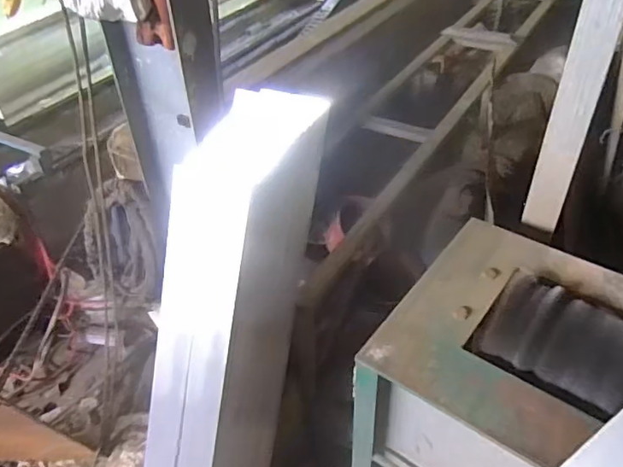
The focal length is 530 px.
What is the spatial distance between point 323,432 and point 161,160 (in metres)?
0.918

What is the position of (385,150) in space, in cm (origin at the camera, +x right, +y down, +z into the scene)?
(29.3, -33.3, 210.6)

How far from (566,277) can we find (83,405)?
1.417 metres

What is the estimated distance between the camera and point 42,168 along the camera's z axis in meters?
1.817

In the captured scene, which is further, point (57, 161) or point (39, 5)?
point (39, 5)

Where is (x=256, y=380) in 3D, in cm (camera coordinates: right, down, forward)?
(-11.6, 30.5, 111.1)

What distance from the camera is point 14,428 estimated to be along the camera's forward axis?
1.349 meters

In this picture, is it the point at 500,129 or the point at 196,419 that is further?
the point at 500,129

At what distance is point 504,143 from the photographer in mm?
2142

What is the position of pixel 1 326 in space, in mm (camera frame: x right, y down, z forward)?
(-1030, 306, 1742)

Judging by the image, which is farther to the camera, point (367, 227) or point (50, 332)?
point (50, 332)

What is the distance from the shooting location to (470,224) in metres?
1.150

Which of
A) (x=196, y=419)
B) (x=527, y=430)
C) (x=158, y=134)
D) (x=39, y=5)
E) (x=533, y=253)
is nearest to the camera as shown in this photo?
(x=527, y=430)

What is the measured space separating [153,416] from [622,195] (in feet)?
5.818

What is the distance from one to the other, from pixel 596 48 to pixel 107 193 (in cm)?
121.5

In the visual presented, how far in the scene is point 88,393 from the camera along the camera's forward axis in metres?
1.713

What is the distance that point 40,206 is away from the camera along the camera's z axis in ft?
5.880

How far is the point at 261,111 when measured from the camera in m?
1.016

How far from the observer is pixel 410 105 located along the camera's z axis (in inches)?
85.12

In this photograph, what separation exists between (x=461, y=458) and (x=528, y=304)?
0.326 m

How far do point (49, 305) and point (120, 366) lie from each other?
0.312 metres

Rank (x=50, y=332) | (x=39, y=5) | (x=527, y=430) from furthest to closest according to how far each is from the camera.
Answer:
(x=39, y=5)
(x=50, y=332)
(x=527, y=430)

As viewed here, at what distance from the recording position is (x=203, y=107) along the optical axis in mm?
1223
